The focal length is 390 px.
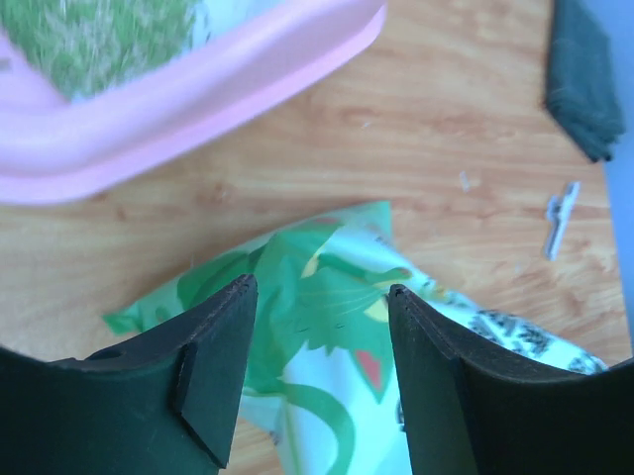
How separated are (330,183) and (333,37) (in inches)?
5.62

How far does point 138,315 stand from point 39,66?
0.185m

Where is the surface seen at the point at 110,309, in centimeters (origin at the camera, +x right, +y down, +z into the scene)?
(-15.3, 4.9, 27.7)

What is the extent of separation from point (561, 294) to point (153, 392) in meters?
0.633

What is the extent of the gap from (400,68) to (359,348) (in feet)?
1.165

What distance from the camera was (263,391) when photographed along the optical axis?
0.252m

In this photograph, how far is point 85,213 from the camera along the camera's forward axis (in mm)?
276

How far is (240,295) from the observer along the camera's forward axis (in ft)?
0.408

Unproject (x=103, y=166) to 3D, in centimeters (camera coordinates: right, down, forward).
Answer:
(-12.0, -4.1, 21.0)

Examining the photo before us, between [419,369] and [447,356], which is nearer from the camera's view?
[447,356]

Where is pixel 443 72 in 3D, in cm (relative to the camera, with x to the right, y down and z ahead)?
(15.3, -21.4, 48.9)

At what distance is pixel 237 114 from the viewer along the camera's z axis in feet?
0.835

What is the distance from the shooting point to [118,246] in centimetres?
28.4

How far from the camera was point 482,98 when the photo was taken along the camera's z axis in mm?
524

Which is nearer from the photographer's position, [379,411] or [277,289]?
[379,411]

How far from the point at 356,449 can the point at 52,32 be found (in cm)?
34.0

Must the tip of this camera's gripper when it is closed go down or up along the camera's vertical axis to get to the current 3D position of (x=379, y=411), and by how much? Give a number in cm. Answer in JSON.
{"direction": "down", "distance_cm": 8.0}

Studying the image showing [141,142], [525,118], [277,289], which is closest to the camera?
[141,142]

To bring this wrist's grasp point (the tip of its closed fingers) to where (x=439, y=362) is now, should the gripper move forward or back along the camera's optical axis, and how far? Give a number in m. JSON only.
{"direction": "back", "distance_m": 0.065}

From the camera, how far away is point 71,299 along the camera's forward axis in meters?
0.266

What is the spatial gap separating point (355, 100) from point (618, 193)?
0.569 meters

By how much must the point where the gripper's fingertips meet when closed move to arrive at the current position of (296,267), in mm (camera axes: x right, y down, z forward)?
(-16, -1, 100)

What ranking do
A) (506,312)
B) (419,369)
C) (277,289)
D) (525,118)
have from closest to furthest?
(419,369) → (277,289) → (506,312) → (525,118)

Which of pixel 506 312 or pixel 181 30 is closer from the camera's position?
pixel 181 30

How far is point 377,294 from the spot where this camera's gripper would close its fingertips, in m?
0.099

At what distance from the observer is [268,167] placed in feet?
1.156

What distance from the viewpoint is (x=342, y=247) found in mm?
269
